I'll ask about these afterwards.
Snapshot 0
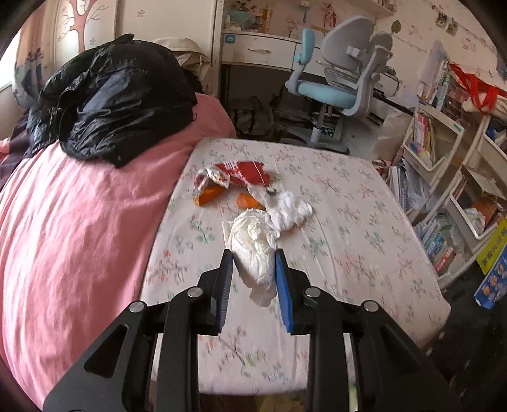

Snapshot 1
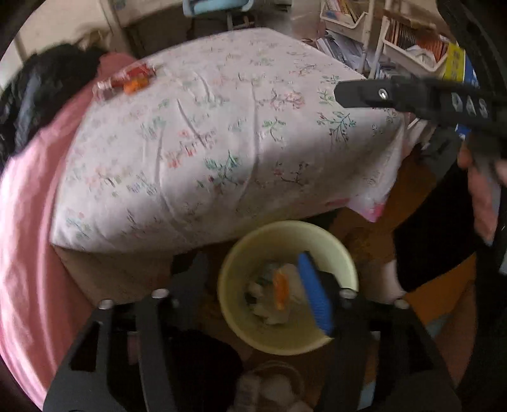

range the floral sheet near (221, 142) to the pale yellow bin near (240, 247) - 18.6 cm
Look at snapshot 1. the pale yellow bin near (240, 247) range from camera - 31.3 cm
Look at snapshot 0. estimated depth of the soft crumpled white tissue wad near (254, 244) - 11.8 cm
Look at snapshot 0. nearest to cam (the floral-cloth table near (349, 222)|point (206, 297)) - point (206, 297)
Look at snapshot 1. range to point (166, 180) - 16.5 cm
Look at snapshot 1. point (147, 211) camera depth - 16.6 cm
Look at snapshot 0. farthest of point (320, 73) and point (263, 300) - point (320, 73)
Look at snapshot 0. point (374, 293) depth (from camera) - 22.5 cm
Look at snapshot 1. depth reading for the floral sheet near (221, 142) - 17.8 cm
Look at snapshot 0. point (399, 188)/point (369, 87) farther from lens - point (399, 188)
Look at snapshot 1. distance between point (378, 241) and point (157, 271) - 63.7 cm
